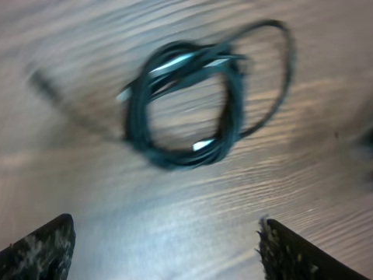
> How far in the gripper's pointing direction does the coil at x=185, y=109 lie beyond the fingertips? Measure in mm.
147 millimetres
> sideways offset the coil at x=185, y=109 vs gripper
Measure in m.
0.013 metres right
